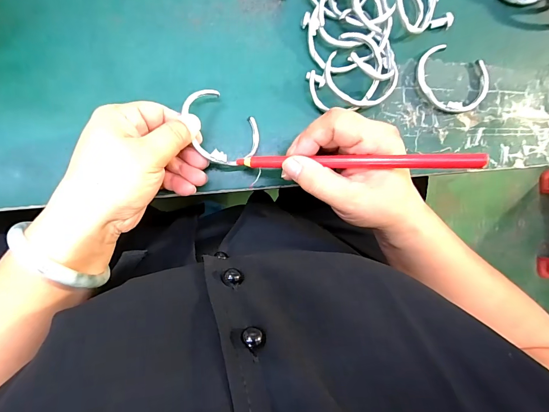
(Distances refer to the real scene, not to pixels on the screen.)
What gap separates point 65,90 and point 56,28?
0.162 feet

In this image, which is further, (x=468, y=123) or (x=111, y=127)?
(x=468, y=123)

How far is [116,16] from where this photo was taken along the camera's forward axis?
25.2 cm

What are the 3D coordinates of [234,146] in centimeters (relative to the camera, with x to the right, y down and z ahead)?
(-3.6, -5.2, 26.7)

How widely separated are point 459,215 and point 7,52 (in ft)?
4.041

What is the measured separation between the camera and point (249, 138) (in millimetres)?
268

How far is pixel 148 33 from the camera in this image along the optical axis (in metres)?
0.257

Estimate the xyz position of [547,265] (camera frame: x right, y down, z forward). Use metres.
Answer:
(0.992, 0.219, 1.174)

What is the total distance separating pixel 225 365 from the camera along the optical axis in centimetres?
12.5

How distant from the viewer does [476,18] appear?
299mm

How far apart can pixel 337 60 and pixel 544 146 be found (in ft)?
0.715

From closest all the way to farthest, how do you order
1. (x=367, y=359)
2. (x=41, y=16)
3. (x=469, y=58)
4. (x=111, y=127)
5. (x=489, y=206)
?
(x=367, y=359) → (x=111, y=127) → (x=41, y=16) → (x=469, y=58) → (x=489, y=206)

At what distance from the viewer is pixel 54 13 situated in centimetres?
24.3

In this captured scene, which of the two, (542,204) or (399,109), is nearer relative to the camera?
(399,109)

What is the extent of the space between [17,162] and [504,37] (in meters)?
0.442

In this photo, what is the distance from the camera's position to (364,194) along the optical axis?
0.706ft

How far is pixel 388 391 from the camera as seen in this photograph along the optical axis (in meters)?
0.133

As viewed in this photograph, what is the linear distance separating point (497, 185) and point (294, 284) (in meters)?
1.201

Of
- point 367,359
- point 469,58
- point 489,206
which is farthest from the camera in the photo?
point 489,206

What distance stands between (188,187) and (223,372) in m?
0.149

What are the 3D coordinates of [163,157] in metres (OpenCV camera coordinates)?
(-0.076, -0.032, 0.202)

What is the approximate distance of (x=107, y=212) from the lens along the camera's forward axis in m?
0.184

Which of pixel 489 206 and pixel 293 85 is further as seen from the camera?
pixel 489 206
